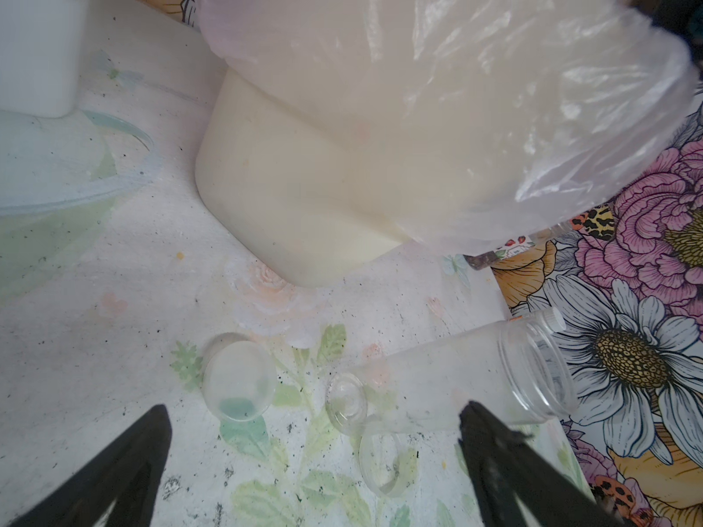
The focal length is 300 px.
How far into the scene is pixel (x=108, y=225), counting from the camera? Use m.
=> 0.204 m
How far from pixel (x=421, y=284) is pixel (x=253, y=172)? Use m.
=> 0.333 m
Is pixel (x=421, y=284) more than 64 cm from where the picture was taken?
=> no
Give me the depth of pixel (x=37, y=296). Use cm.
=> 16.3 cm
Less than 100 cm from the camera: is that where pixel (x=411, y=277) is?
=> yes
